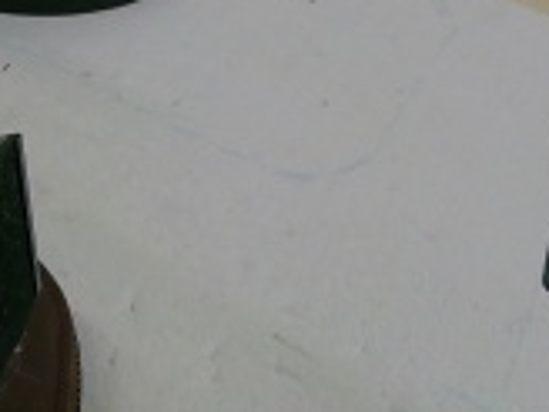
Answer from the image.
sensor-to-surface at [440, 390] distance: 205 millimetres
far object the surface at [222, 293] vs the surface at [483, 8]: the surface at [483, 8]
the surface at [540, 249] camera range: 255 millimetres
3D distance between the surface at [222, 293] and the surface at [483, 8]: 237 millimetres
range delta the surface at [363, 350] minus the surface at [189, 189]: -34 millimetres
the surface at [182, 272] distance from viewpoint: 219 millimetres
